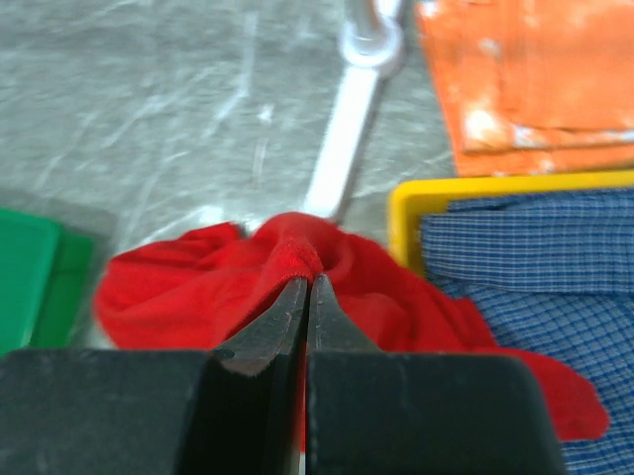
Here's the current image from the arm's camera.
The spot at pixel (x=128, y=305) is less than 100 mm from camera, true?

No.

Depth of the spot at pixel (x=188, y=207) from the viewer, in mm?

Depth: 415 mm.

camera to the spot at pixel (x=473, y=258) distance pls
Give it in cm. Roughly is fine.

Maybe 30 cm.

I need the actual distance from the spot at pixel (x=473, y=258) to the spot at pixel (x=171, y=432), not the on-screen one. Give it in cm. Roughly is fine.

approx 30 cm

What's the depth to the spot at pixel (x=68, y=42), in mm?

Its depth is about 481 mm.

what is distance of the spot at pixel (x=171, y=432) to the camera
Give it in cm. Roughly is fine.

The depth is 3 cm.

